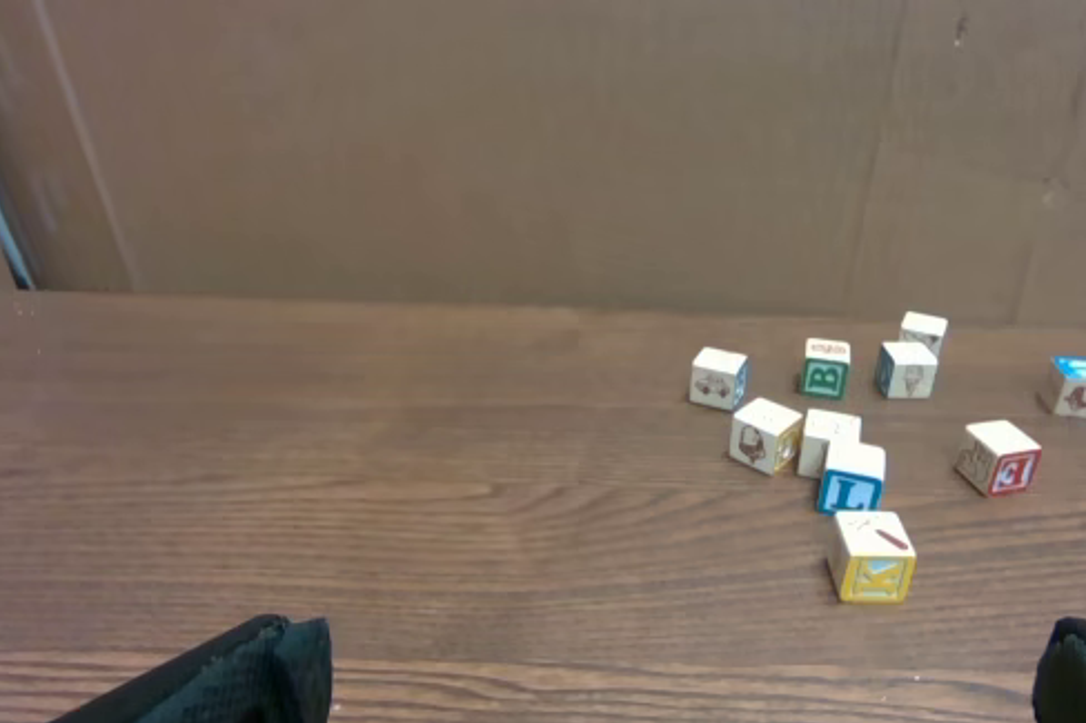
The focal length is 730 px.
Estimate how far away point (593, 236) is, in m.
0.610
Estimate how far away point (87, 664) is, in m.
0.289
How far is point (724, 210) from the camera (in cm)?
59.3
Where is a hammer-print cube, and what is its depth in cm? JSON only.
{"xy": [766, 432], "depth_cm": 40.7}
